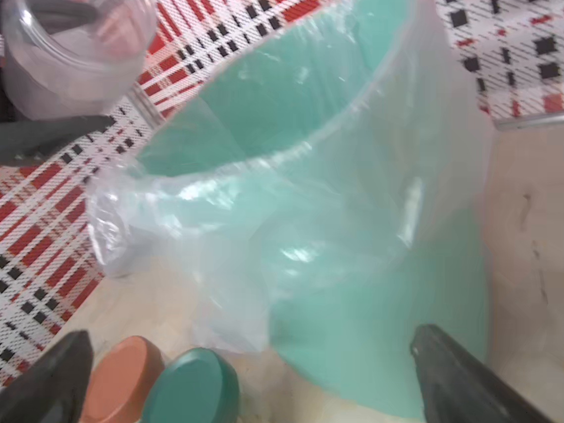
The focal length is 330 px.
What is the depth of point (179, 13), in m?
0.668
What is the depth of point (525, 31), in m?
0.411
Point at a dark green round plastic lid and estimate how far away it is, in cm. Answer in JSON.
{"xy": [191, 409], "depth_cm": 25.0}
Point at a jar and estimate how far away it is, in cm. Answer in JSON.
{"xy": [128, 369], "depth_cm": 31.8}
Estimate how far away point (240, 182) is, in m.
0.138
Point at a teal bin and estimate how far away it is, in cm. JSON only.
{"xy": [306, 186], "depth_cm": 13.4}
